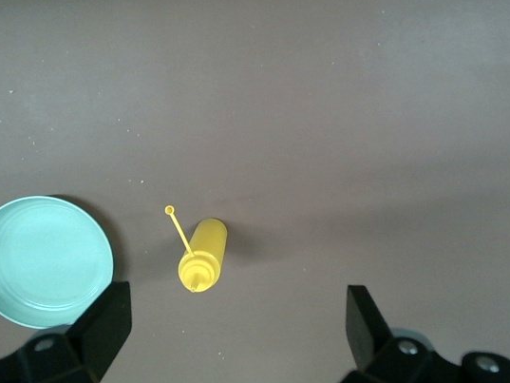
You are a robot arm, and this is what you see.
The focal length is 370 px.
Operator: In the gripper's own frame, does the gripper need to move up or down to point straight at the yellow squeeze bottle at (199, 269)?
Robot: The gripper should go down.
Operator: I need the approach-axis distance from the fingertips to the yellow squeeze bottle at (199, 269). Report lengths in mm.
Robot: About 233 millimetres along the axis.
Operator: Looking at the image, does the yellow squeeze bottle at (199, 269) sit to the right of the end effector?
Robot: no
